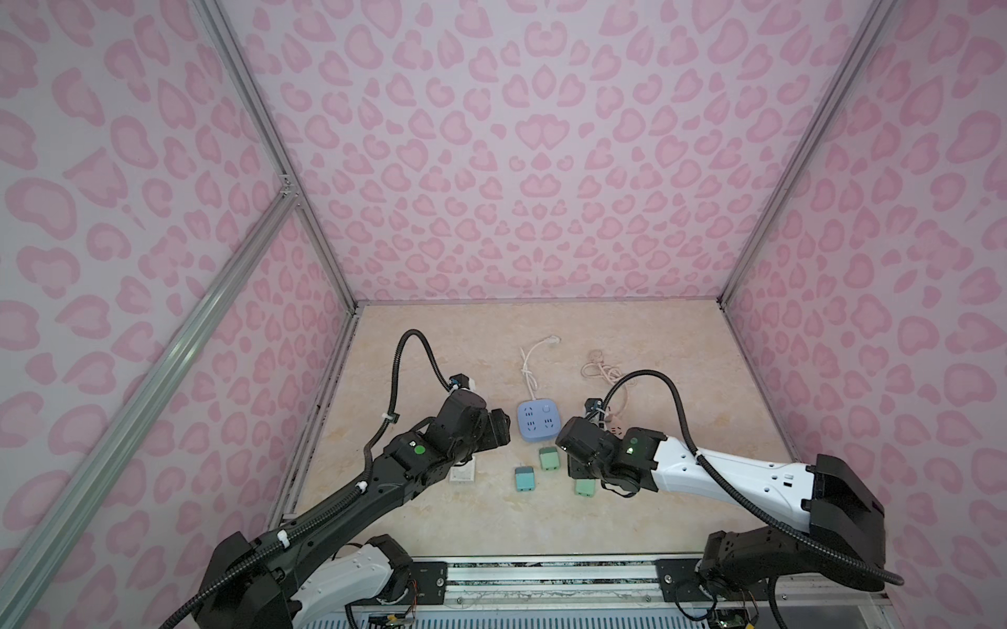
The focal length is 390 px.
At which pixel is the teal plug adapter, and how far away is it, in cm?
(525, 478), 86.2 cm
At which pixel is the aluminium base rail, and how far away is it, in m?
(586, 587), 0.754 m
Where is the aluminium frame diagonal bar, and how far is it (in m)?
(119, 430), 0.532 m
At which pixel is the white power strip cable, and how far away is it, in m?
(552, 339), 1.112 m
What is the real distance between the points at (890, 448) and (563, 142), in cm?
90.0
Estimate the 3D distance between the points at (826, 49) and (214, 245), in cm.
123.6
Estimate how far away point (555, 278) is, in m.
1.207
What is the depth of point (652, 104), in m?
0.844
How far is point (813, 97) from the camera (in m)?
0.823
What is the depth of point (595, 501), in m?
0.853
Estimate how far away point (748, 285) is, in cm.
116.7
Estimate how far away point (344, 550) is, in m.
0.480
